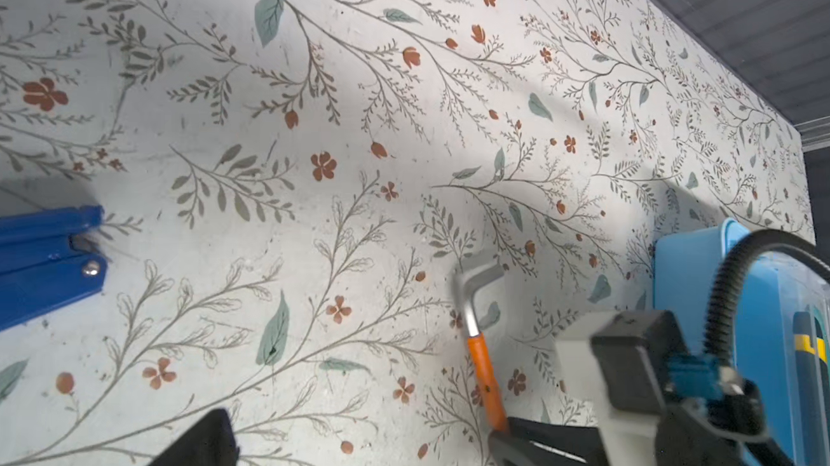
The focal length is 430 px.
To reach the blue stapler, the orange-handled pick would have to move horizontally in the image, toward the left.
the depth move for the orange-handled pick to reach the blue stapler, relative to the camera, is closer
